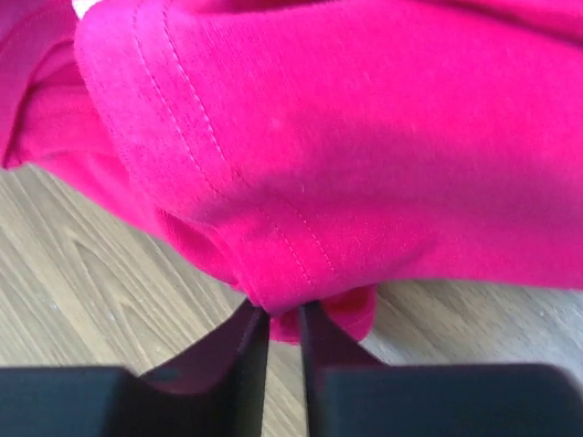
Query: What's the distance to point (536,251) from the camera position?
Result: 11.8 cm
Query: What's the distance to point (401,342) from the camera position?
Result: 16.4 cm
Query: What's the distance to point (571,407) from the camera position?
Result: 3.1 cm
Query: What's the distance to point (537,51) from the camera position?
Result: 9.4 cm
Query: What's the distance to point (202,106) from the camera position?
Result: 8.8 cm
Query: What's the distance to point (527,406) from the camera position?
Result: 3.1 cm
